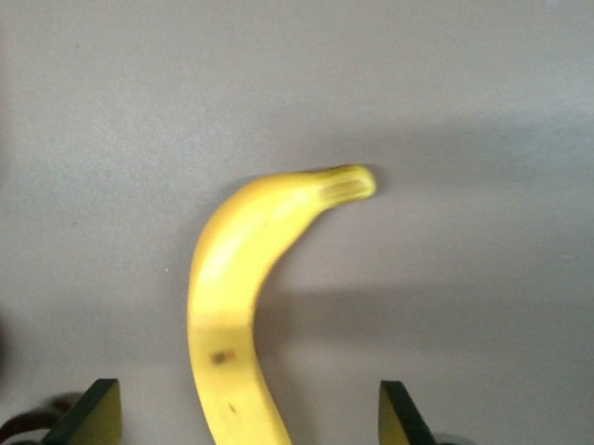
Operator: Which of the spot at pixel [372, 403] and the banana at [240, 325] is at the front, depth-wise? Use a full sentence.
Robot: Looking at the spot at pixel [372, 403] and the banana at [240, 325], what sits nearer the lens is the banana at [240, 325].
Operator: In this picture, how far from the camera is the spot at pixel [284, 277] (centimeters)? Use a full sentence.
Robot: The spot at pixel [284, 277] lies at roughly 24.3 centimeters from the camera.
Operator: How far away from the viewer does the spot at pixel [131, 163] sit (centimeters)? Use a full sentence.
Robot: The z-distance from the camera to the spot at pixel [131, 163] is 23.8 centimeters.
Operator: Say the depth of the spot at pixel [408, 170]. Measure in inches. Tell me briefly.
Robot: The depth of the spot at pixel [408, 170] is 9.1 inches.
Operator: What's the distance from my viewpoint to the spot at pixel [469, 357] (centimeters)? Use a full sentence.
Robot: From the lens, the spot at pixel [469, 357] is about 24.1 centimeters away.
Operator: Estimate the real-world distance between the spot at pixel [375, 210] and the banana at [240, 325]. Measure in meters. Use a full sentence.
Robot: Taking depth into account, the spot at pixel [375, 210] and the banana at [240, 325] are 0.090 meters apart.
